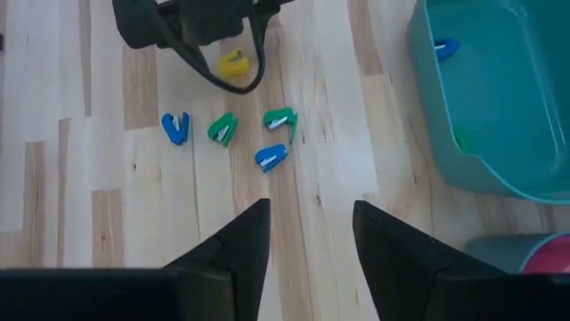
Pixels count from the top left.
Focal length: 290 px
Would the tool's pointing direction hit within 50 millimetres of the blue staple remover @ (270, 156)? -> No
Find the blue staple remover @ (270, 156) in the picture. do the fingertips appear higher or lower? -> Lower.
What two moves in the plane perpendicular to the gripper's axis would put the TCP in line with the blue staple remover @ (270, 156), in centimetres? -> 2.9 centimetres left; 5.8 centimetres down.
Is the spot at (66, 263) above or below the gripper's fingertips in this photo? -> Below.
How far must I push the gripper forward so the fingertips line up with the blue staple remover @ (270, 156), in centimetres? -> Roughly 22.5 centimetres.
